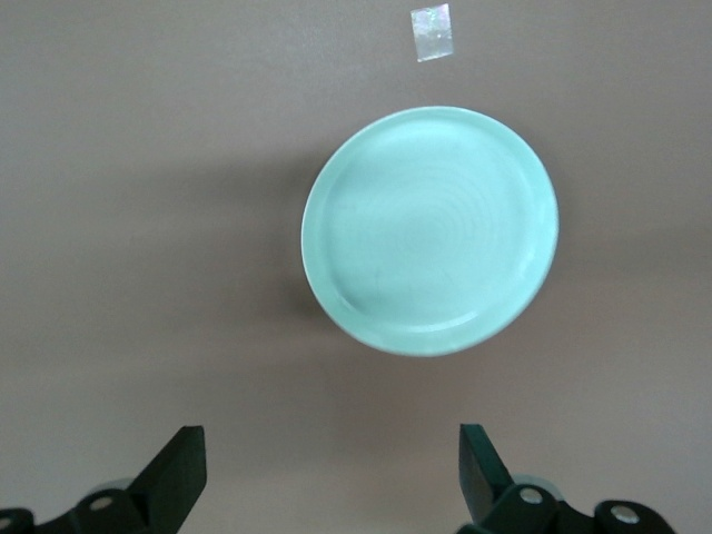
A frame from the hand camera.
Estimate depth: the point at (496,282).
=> It's about 339 mm away.
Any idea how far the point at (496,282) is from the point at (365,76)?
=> Estimated: 181 mm.
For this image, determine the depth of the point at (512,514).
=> Its depth is about 97 mm.
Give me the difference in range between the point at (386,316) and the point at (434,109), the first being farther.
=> About 61 mm.
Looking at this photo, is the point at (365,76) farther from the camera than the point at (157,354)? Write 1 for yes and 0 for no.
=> 0
